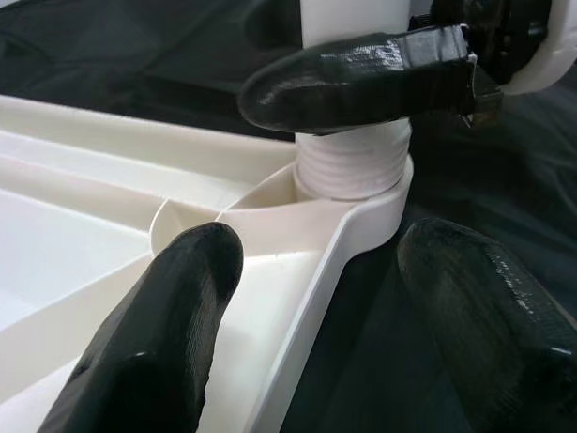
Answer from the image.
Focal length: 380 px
Q1. What is the distance between the camera and point x=399, y=113?
a. 6.8 centimetres
b. 11.6 centimetres
c. 2.4 centimetres
d. 4.0 centimetres
A1. b

Q2. Given 20 centimetres, is point x=355, y=11 nearer the camera than that?
a. No
b. Yes
A2. b

Q3. Farther one, point x=505, y=58 or point x=407, y=262?
a. point x=407, y=262
b. point x=505, y=58
A3. b

Q4. Give the range difference of point x=164, y=165 relative to point x=201, y=258.
a. 28.3 centimetres
b. 10.0 centimetres
c. 20.0 centimetres
d. 14.2 centimetres
A4. d

Q5. Point x=112, y=189: less than 10 centimetres from camera?
a. Yes
b. No
A5. b

Q6. How far apart are point x=355, y=11 and point x=164, y=165 in real space, point to point?
a. 6.8 centimetres
b. 9.7 centimetres
c. 4.7 centimetres
d. 13.9 centimetres
A6. d

Q7. I'm wondering how far point x=505, y=58 is from point x=201, y=258.
a. 11.4 centimetres
b. 19.1 centimetres
c. 32.0 centimetres
A7. a

